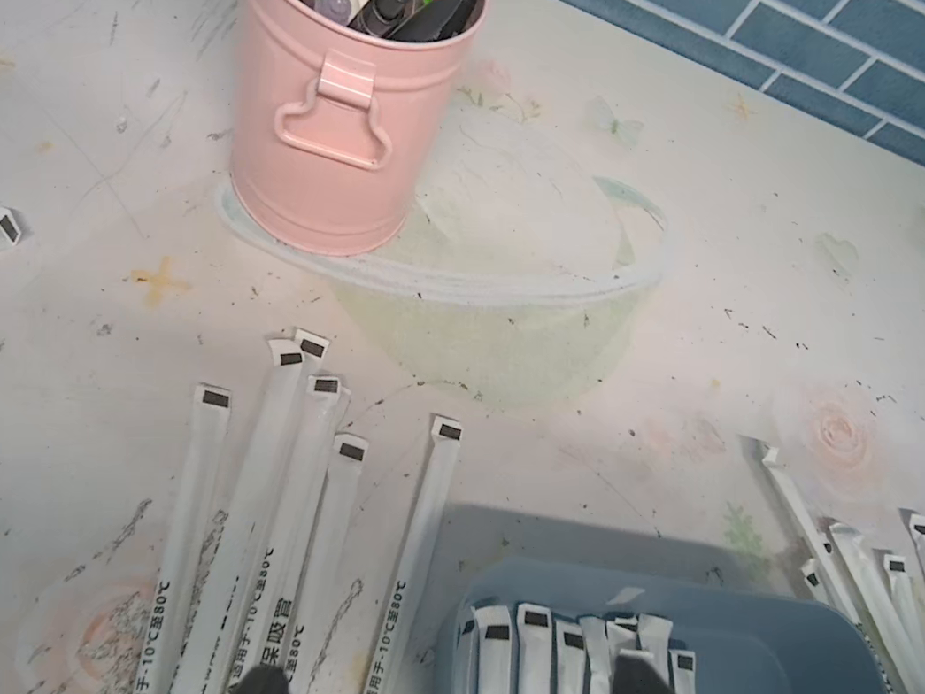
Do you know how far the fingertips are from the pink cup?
17.6 cm

